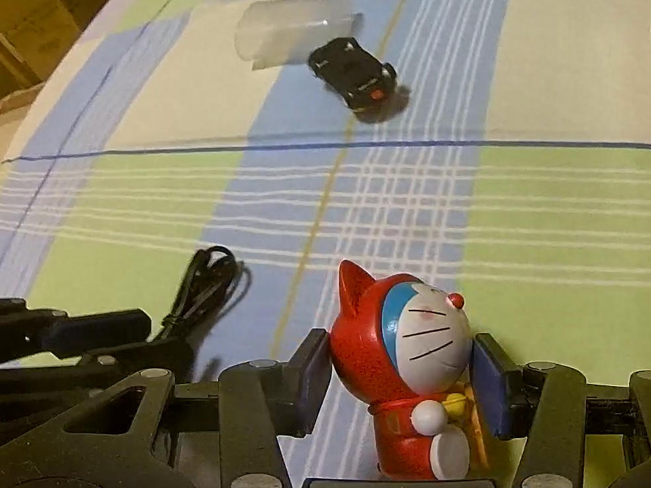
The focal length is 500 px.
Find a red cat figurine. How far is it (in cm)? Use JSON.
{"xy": [417, 373], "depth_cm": 12.0}
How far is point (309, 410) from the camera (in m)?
0.10
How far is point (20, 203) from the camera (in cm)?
33.7
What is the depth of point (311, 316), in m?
0.22
